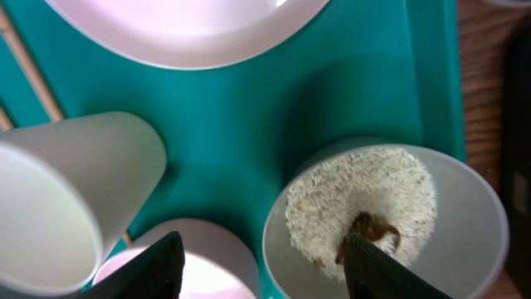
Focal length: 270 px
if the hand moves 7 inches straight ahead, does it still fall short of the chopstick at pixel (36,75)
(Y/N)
N

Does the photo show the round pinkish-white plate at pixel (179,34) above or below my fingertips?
above

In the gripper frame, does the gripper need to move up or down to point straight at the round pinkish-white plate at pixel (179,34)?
up

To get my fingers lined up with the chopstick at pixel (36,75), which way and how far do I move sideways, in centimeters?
left by 15 centimeters

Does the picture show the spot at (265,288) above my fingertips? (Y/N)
N

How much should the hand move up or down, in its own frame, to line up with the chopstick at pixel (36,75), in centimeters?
up by 4 centimeters

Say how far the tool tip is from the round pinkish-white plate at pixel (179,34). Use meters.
0.12 meters

